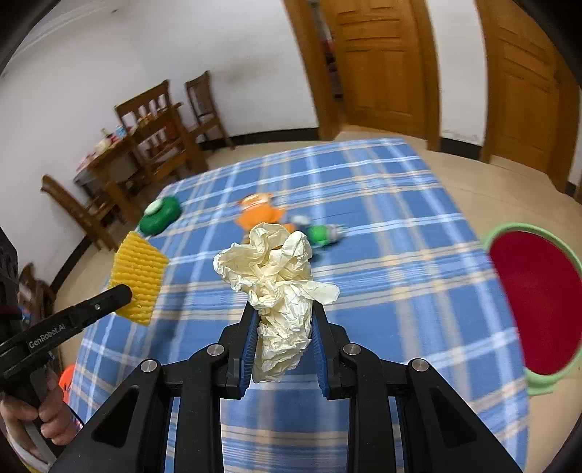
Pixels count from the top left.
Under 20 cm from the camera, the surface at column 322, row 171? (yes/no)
No
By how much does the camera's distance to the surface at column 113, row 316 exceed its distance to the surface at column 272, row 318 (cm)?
14.8
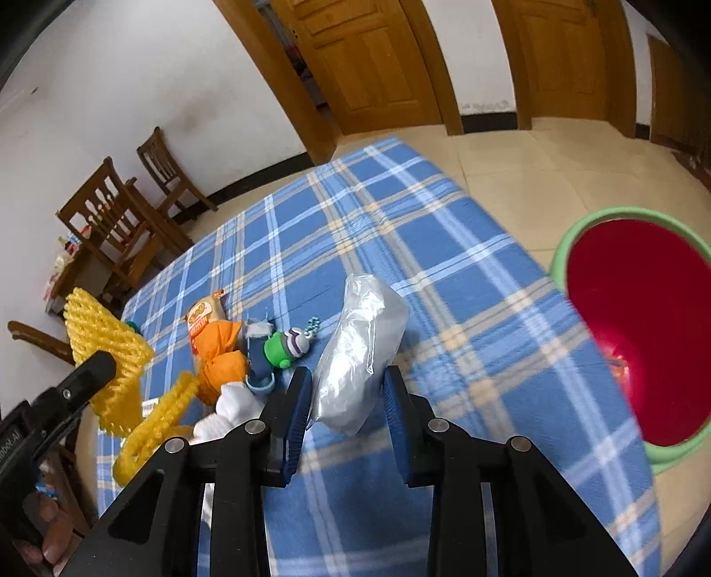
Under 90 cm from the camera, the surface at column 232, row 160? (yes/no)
No
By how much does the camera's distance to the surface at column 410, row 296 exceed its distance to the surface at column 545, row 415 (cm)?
7.2
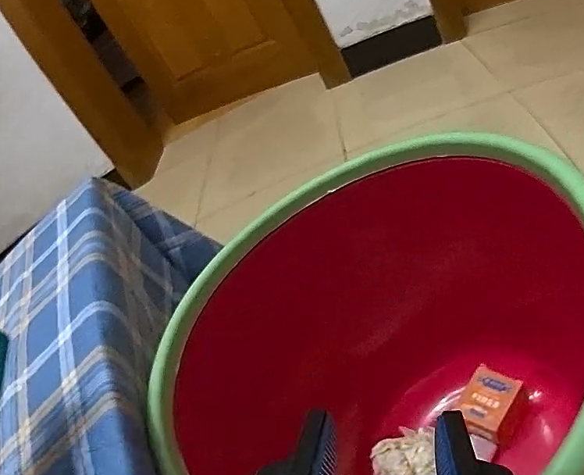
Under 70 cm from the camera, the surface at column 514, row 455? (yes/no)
Yes
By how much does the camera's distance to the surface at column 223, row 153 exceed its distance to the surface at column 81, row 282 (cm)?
140.1
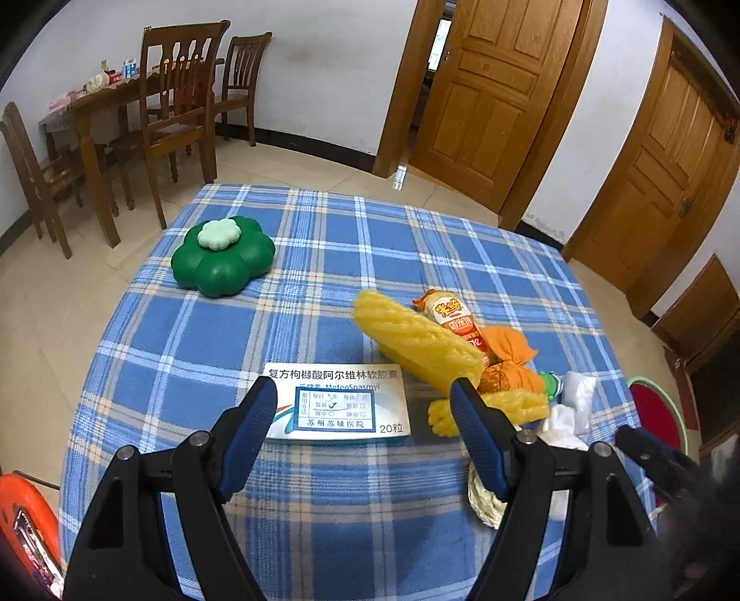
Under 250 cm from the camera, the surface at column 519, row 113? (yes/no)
Yes
